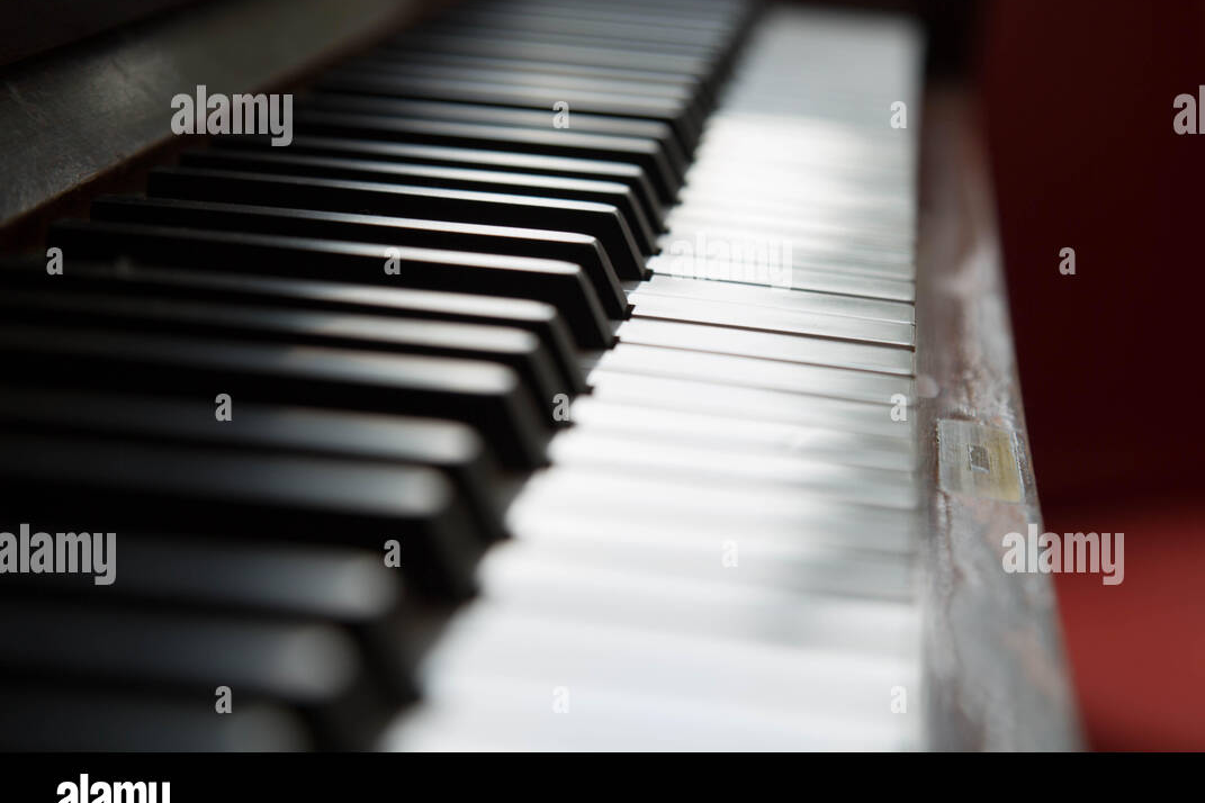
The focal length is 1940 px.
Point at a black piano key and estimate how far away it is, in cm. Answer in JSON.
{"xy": [344, 267], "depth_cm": 31.6}
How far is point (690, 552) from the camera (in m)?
0.265
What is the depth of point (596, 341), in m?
0.318
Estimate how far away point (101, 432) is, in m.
0.263
